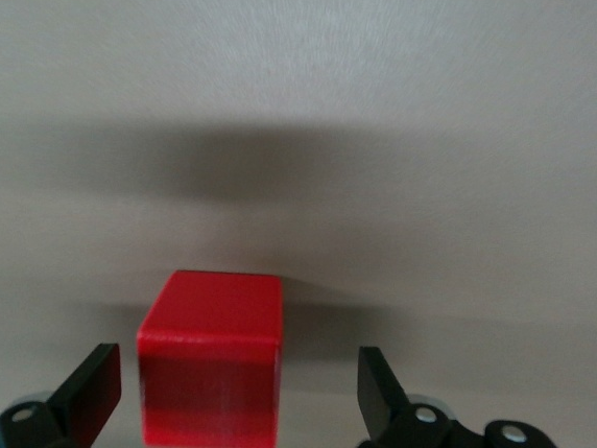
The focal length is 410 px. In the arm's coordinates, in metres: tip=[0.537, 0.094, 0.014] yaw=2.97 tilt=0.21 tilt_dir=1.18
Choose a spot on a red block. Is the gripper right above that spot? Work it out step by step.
Red block: at (211, 356)
Spot straight below the gripper: (240, 354)
Gap right in the image ≈ -0.006 m
Gap up in the image ≈ 0.021 m
Image right, in the arm's axes = (cos(yaw), sin(yaw)) = (cos(2.97), sin(2.97)) = (-0.985, 0.171)
Image up, in the arm's axes = (-sin(yaw), cos(yaw)) = (-0.171, -0.985)
Move = gap right × image right + gap up × image up = -0.006 × (-0.985, 0.171) + 0.021 × (-0.171, -0.985) = (0.002, -0.022) m
New position = tip + move = (0.537, 0.094) + (0.002, -0.022) = (0.539, 0.072) m
Length of the move = √(0.002² + (-0.022)²) = 0.022 m
Lined up (within 0.02 m)? 0.022 ≥ 0.02, so no
